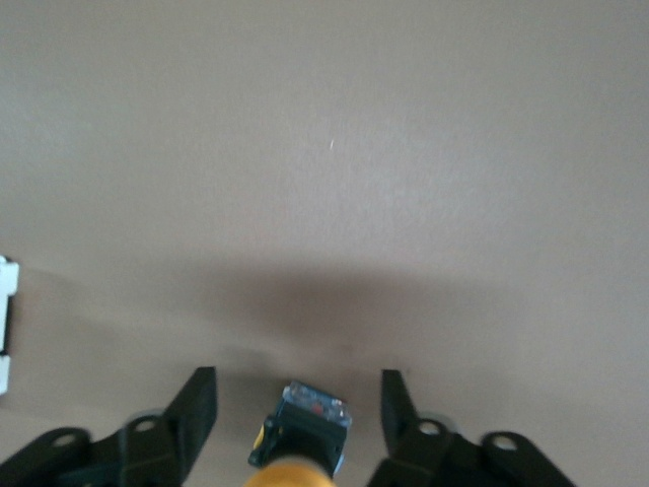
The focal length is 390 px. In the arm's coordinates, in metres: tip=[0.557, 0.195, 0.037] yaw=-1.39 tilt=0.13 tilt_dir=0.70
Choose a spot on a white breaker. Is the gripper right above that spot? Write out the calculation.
White breaker: at (7, 268)
Spot straight below the gripper: (311, 357)
Gap right in the image ≈ -0.164 m
Gap up in the image ≈ 0.049 m
Image right, in the arm's axes = (cos(yaw), sin(yaw)) = (cos(-1.39), sin(-1.39)) = (0.180, -0.984)
Image up, in the arm's axes = (-sin(yaw), cos(yaw)) = (0.984, 0.180)
Move = gap right · image right + gap up · image up = -0.164 · (0.180, -0.984) + 0.049 · (0.984, 0.180) = (0.019, 0.170) m
Target = tip + move = (0.557, 0.195) + (0.019, 0.170) = (0.576, 0.365) m
Distance to move = √(0.019² + 0.170²) = 0.171 m
Lined up (within 0.02 m)? 0.171 ≥ 0.02, so no
